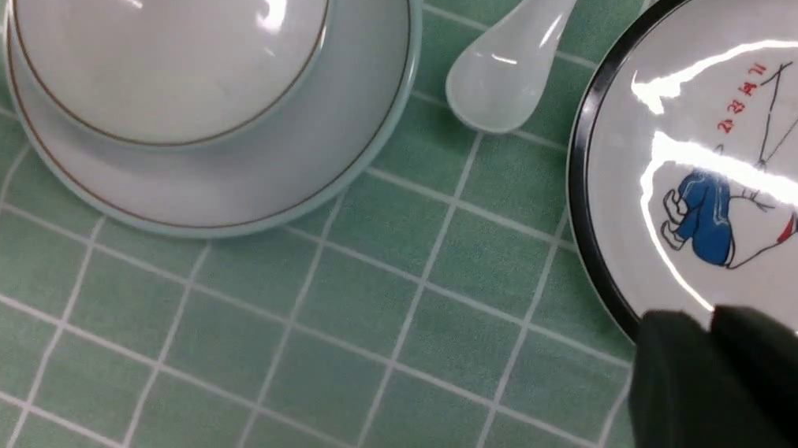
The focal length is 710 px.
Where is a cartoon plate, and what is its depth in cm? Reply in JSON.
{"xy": [768, 142], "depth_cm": 31.1}
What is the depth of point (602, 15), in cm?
32.3
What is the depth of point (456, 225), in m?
0.32
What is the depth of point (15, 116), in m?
0.33
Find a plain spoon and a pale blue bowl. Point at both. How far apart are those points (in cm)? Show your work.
Plain spoon: at (533, 38), depth ~ 31.2 cm
Pale blue bowl: at (169, 6), depth ~ 28.1 cm
Offset across the image ~ 14.7 cm
Depth offset = 31.2 - 28.1 = 3.1 cm
Distance = sqrt(offset across the image**2 + depth offset**2) = sqrt(14.7**2 + 3.1**2) = 15.0 cm
